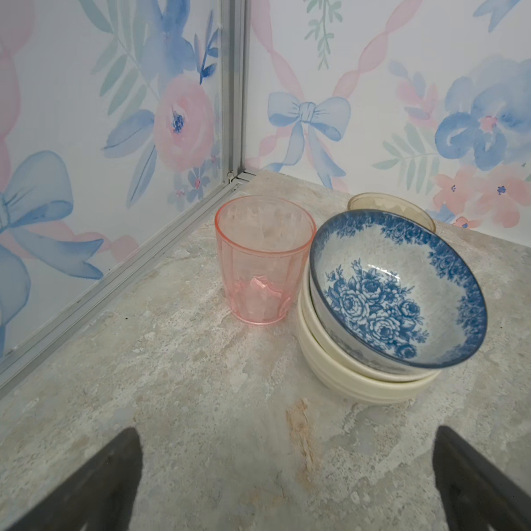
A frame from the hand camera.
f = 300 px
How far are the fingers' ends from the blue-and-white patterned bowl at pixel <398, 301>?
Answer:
16.7 cm
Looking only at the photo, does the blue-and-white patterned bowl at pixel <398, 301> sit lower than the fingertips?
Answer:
no
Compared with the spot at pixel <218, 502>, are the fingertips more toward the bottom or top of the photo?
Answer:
top
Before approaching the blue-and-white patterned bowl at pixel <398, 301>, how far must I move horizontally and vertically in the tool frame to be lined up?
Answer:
9.0 cm right, 3.5 cm down
